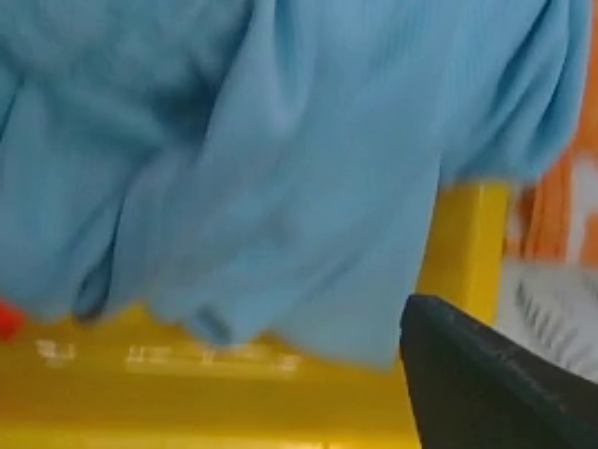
Of the spot at pixel (x=407, y=342) and the spot at pixel (x=456, y=275), the camera is farther from the spot at pixel (x=456, y=275).
Looking at the spot at pixel (x=391, y=300) and the spot at pixel (x=54, y=177), what sits nearer the lens is the spot at pixel (x=54, y=177).
From the viewpoint of this photo, the spot at pixel (x=128, y=425) is 24.4cm away.
The range from the camera to the spot at pixel (x=521, y=36) is 24.7cm.
The distance from the spot at pixel (x=128, y=425) to the spot at pixel (x=54, y=177) is 8.5cm.
